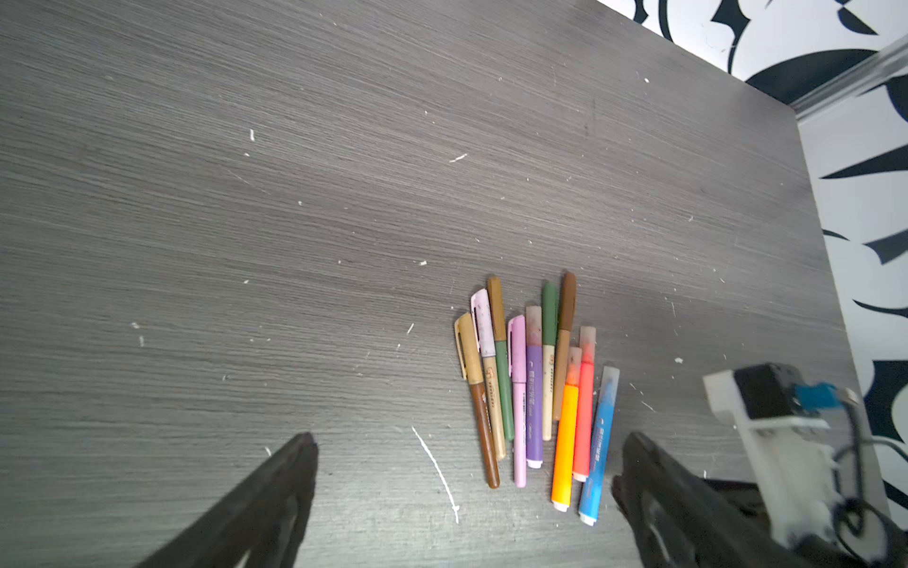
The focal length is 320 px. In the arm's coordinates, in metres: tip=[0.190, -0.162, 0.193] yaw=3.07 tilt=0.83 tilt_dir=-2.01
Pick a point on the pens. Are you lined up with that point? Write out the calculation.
Pens: pixel (531, 394)
Where the gripper would land if lowered vertically: (382, 404)
Error right in the image ~ 0.133 m
Error up in the image ~ 0.005 m
Image right, in the arm's axes = (cos(yaw), sin(yaw)) = (cos(3.07), sin(3.07)) = (-0.997, 0.072)
Image up, in the arm's axes = (-sin(yaw), cos(yaw)) = (-0.072, -0.997)
Move = error right * image right + error up * image up = 0.133 * (-0.997, 0.072) + 0.005 * (-0.072, -0.997) = (-0.133, 0.005) m
New position = tip + move = (0.190, -0.162) + (-0.133, 0.005) = (0.057, -0.157) m
Distance to move = sqrt((-0.133)**2 + 0.005**2) = 0.133 m
Lined up (within 0.02 m)? 0.133 >= 0.02, so no
